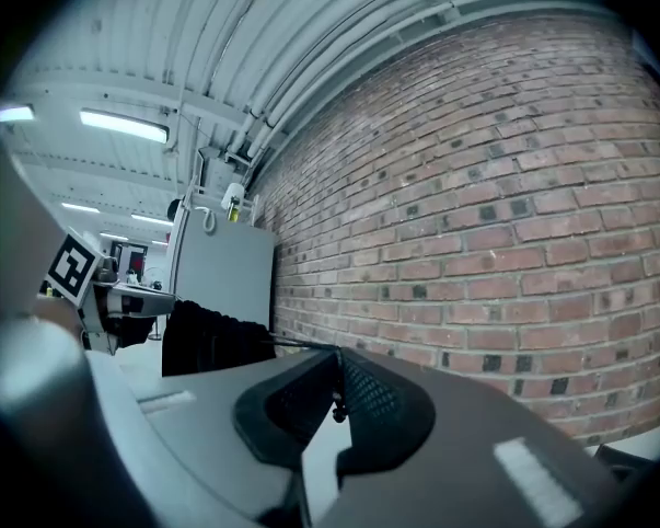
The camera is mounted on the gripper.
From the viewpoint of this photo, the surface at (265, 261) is 36 in away.
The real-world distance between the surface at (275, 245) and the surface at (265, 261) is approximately 9 in.
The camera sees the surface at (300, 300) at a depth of 31 in.
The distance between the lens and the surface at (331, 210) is 28 in.
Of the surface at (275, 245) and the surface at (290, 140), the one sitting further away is the surface at (290, 140).
